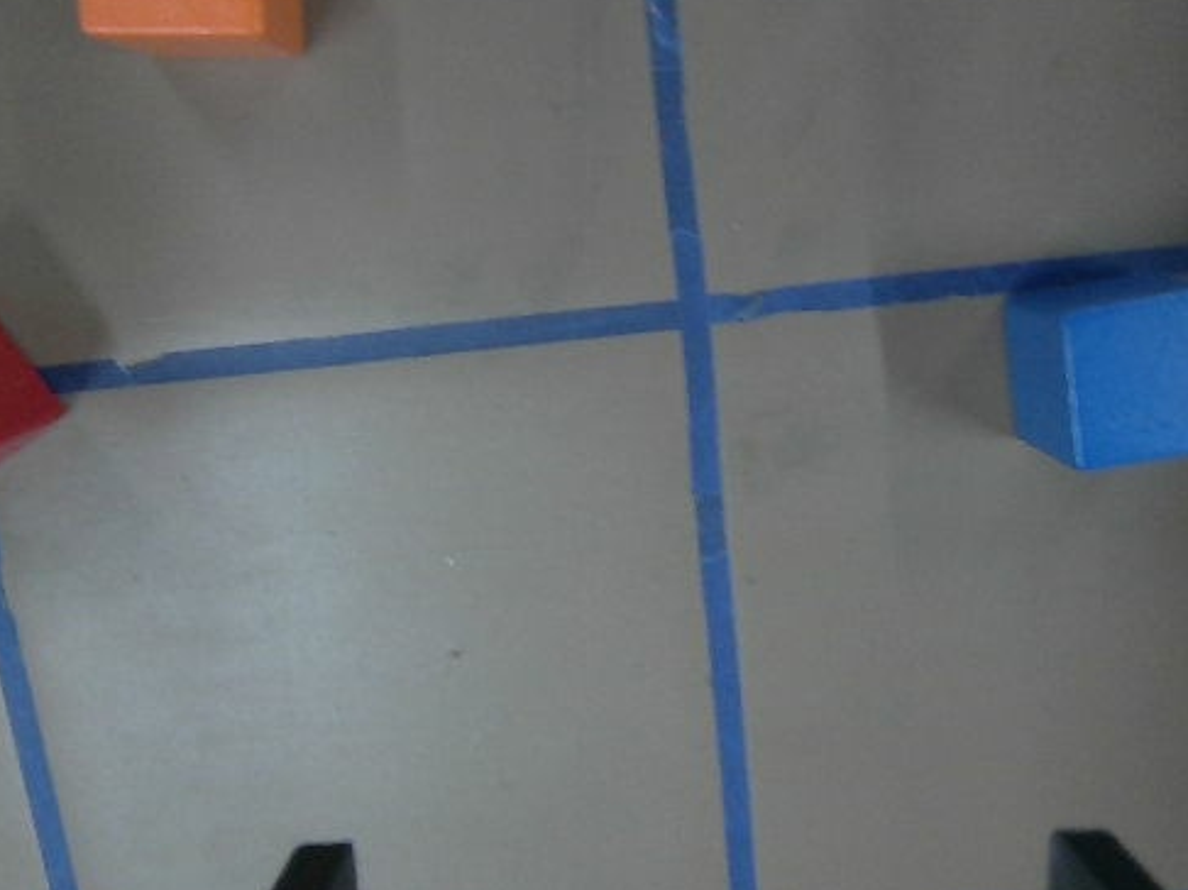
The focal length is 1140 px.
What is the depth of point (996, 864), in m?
0.424
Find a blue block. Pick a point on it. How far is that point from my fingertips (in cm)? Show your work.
Where the fingertips would meet: at (694, 861), depth ≈ 16.0 cm
Blue block: at (1120, 365), depth ≈ 33.5 cm
Ahead = object depth - fingertip depth = 33.5 - 16.0 = 17.5 cm
Right of the fingertips ≈ 13.9 cm
Down from the fingertips ≈ -8.3 cm
Straight-line distance = √(ahead² + right² + down²) = √(17.5² + 13.9² + (-8.3)²) = 23.8 cm
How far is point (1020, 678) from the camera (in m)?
0.408
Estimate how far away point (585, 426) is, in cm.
38.3
